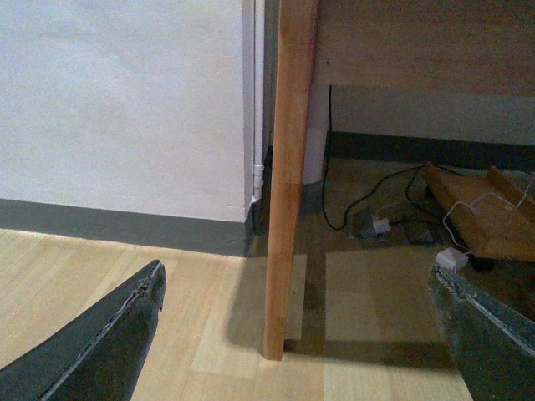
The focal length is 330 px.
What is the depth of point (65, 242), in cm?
92.0
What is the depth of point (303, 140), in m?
0.385
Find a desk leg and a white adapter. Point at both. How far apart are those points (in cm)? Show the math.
Desk leg: pixel (298, 12), depth ~ 32.4 cm
White adapter: pixel (450, 259), depth ~ 87.0 cm
Offset in the image plane ~ 55.9 cm
Depth offset = 87.0 - 32.4 = 54.6 cm
Total distance = sqrt(offset in the image plane**2 + depth offset**2) = sqrt(55.9**2 + 54.6**2) = 78.1 cm
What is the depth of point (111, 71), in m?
0.669
